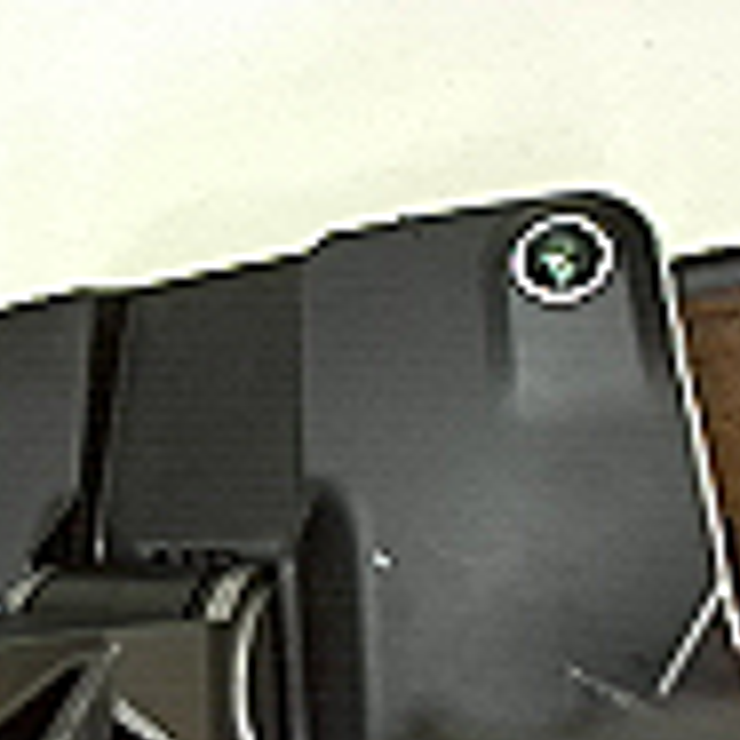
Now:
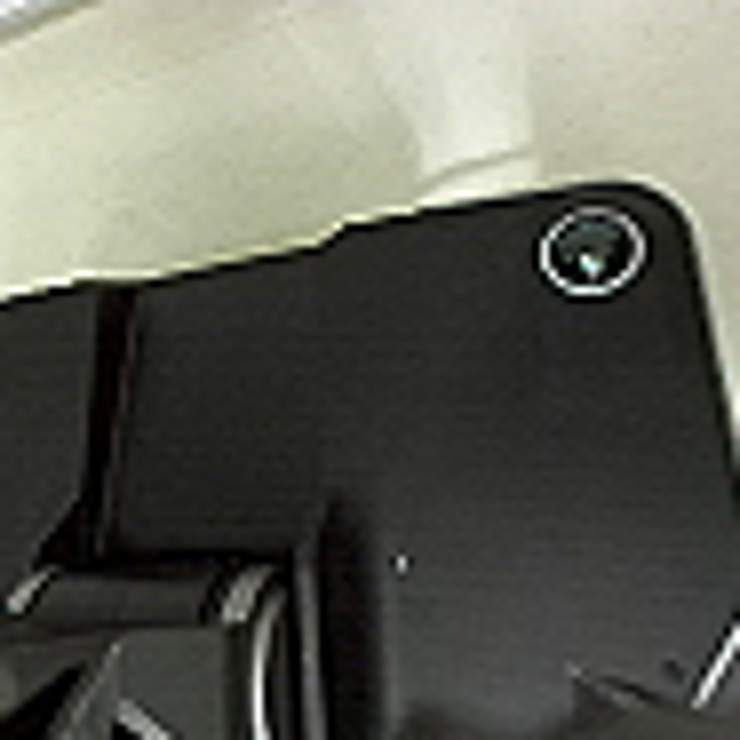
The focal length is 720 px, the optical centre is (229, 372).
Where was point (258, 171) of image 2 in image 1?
[250, 178]
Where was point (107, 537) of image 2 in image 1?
[103, 537]
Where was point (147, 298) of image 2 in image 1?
[139, 306]
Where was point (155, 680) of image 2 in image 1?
[144, 674]
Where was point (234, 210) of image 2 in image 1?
[227, 217]
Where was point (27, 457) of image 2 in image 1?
[25, 462]
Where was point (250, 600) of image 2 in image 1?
[234, 599]
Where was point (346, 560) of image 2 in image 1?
[329, 559]
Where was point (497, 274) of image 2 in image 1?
[473, 282]
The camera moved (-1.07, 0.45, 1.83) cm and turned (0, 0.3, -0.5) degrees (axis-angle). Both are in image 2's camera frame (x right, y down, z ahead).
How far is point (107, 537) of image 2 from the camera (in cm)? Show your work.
Match in image 1: (103, 537)
Lens distortion: small
With the camera's turn undone = (103, 537) rotated by (0, -0.3, 0.5) degrees = (98, 536)
Disparity in x = 98 − 107 = -9 px, too small to triangulate
Estimated depth ≈ 55.5 cm
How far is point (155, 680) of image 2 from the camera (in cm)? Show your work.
Match in image 1: (144, 674)
Lens distortion: small
With the camera's turn undone = (144, 674) rotated by (0, -0.3, 0.5) degrees = (138, 673)
Disparity in x = 138 − 155 = -17 px
Pixels from centre = 138 − 229 = -91 px
Depth = (focal length × move right − pixels from centre × move ahead) / disparity = (720 × (-1.07) − (-91) × 1.83) / (-17) = (-770.4 − (-166.53)) / (-17) = -603.87 / (-17) = 35.5 cm
